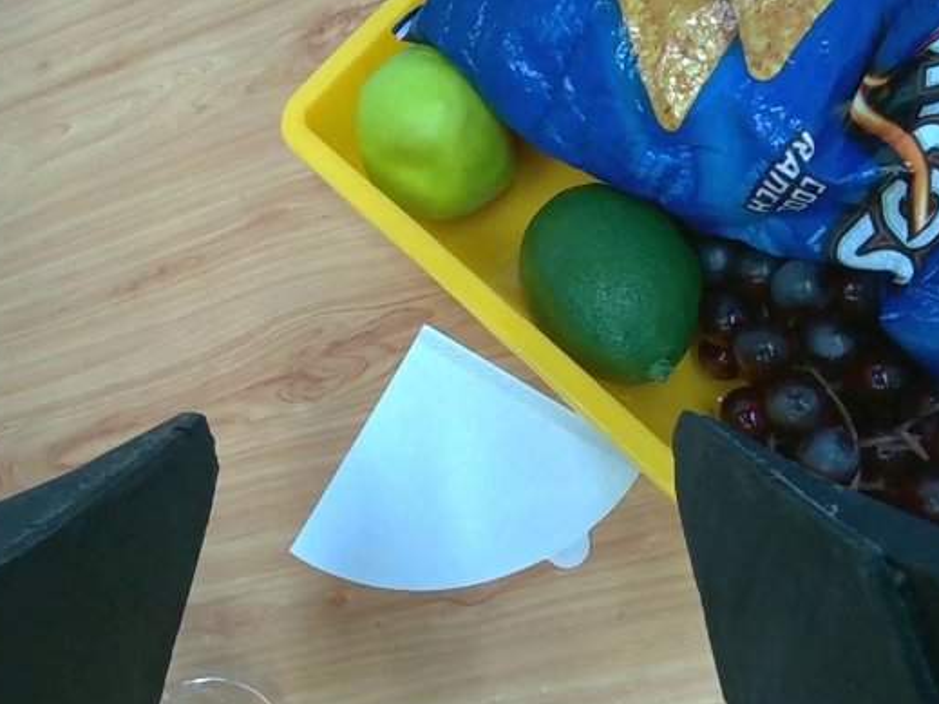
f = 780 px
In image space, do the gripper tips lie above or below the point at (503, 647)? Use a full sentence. The gripper tips appear above the point at (503, 647) in the photo.
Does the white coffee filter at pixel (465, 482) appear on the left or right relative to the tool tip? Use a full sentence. To grasp the white coffee filter at pixel (465, 482), the jaws have to slide right.
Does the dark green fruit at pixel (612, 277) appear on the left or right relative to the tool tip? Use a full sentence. To grasp the dark green fruit at pixel (612, 277), the jaws have to slide right.
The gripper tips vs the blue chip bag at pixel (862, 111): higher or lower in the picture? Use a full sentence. The gripper tips are lower in the picture.
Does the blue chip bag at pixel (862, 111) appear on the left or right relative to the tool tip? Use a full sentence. To grasp the blue chip bag at pixel (862, 111), the jaws have to slide right.
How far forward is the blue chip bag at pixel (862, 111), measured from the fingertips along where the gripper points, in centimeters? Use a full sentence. Depth-wise, along the approach, the blue chip bag at pixel (862, 111) lies in front of the fingers by 12.3 cm.
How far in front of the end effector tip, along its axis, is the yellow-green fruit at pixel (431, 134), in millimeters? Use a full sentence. Only counting the approach direction, the yellow-green fruit at pixel (431, 134) is forward of the fingertip plane by 177 mm.
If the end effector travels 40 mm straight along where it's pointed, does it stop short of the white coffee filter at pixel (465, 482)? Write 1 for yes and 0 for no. 1
